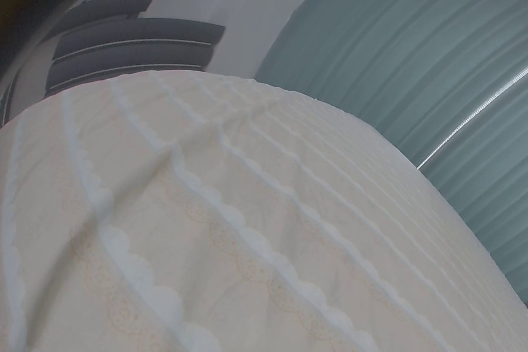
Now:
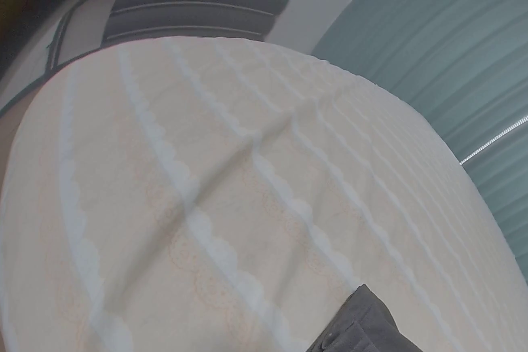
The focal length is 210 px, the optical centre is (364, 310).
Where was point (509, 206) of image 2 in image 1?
[477, 201]
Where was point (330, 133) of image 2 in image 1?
[238, 160]
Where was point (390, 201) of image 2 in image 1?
[328, 236]
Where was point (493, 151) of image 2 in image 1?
[451, 148]
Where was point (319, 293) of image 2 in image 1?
out of view
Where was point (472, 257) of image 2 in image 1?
[450, 275]
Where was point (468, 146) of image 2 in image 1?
[424, 147]
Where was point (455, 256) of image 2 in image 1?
[429, 283]
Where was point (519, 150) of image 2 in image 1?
[477, 143]
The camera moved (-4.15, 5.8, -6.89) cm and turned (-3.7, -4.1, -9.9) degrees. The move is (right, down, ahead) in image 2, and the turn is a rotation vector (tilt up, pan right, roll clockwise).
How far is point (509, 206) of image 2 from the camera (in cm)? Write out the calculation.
In image 1: (477, 201)
Lens distortion: too large to triangulate
Depth by eye ~ 117.2 cm
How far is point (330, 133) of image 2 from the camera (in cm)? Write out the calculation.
In image 1: (238, 160)
Lens distortion: too large to triangulate
Depth by eye ~ 22.9 cm
